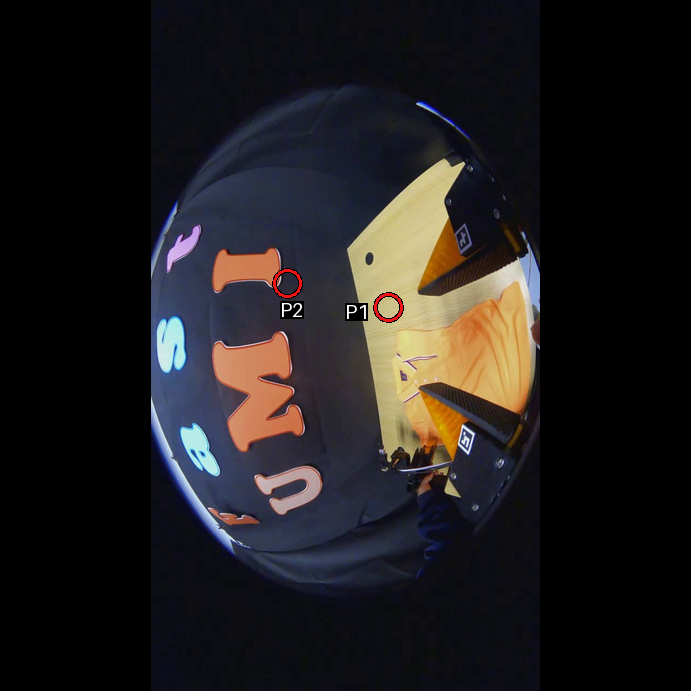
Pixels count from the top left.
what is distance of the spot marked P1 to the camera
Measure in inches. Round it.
approx. 23 in
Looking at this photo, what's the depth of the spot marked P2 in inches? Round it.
approx. 21 in
